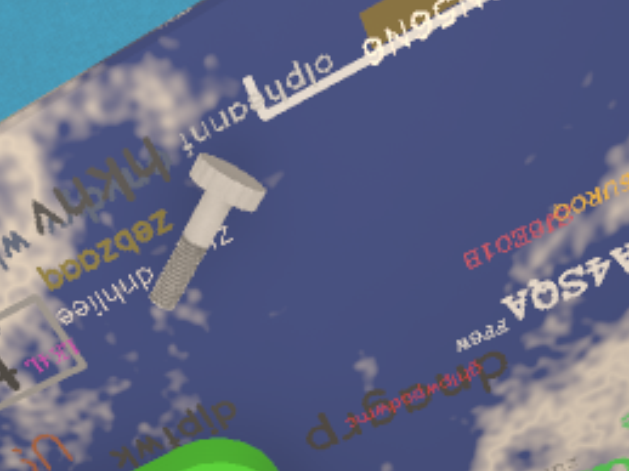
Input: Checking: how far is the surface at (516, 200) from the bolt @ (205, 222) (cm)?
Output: 8.5 cm
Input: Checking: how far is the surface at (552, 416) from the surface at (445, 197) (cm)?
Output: 8.5 cm
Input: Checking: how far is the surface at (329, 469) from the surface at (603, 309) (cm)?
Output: 9.5 cm
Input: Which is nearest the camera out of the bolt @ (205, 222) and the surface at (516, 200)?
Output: the bolt @ (205, 222)
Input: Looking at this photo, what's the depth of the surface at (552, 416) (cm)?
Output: 22.6 cm
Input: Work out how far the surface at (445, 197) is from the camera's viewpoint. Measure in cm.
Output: 19.5 cm
